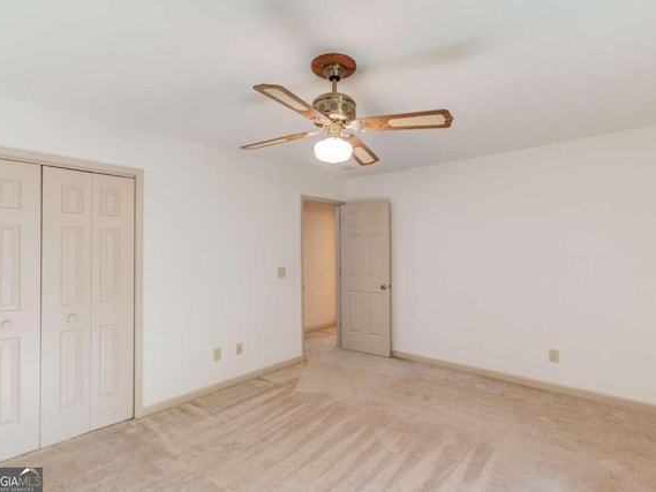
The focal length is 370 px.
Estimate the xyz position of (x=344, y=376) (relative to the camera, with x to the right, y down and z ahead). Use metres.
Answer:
(0.17, 1.38, 3.90)

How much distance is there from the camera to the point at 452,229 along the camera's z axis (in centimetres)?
415

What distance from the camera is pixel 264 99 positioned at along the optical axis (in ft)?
7.90

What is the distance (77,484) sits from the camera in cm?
216

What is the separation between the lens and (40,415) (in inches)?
101

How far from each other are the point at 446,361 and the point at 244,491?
9.09 ft

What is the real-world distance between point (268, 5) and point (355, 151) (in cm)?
98

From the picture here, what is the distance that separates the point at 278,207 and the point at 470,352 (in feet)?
8.73

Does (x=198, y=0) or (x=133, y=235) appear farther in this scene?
(x=133, y=235)

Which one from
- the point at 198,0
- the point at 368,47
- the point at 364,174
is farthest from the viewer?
the point at 364,174

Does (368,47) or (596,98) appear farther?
(596,98)

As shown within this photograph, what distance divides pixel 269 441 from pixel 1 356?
182 cm

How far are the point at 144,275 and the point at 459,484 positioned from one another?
2.71m

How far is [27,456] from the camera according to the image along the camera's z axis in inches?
96.9

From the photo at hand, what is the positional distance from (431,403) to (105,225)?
3.05 metres

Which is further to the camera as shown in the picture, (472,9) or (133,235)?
(133,235)

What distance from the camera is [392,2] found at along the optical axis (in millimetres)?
1496

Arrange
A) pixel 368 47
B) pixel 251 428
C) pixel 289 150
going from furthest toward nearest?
1. pixel 289 150
2. pixel 251 428
3. pixel 368 47

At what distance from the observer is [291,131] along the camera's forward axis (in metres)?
3.02

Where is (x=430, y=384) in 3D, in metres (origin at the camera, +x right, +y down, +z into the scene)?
(1.03, 1.38, 3.65)

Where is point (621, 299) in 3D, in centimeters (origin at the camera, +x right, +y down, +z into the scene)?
(254, 46, 311)

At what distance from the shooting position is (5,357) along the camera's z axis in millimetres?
2441

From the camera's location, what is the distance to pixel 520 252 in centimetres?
368
